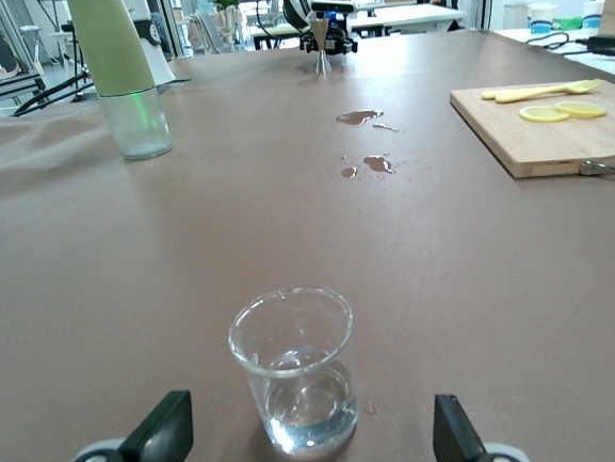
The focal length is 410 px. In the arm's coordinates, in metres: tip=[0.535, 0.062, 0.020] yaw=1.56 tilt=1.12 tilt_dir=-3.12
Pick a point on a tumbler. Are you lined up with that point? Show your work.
Tumbler: at (296, 371)
Where the gripper would land if it went straight down: (324, 440)
Error right in the picture: about -0.010 m
Error up in the picture: about 0.019 m
Picture right, in the arm's axes = (cos(yaw), sin(yaw)) = (cos(1.56), sin(1.56)) = (0.011, 1.000)
Picture up, in the arm's axes = (-sin(yaw), cos(yaw)) = (-1.000, 0.011)
Move = error right * picture right + error up * picture up = -0.010 * (0.011, 1.000) + 0.019 * (-1.000, 0.011) = (-0.019, -0.010) m
New position = tip + move = (0.535, 0.062) + (-0.019, -0.010) = (0.516, 0.052) m
Distance to move = sqrt((-0.019)^2 + (-0.010)^2) = 0.021 m
Lined up (within 0.02 m)? 0.021 >= 0.02, so no
